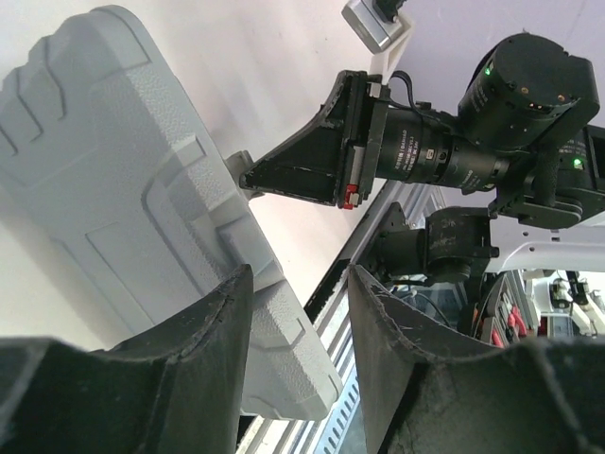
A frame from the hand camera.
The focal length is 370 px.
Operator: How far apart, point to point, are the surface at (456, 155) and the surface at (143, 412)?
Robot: 0.273 m
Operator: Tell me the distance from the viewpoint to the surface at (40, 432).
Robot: 0.035 m
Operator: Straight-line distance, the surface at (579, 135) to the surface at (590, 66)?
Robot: 0.080 m
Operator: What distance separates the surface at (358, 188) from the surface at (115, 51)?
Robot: 0.185 m
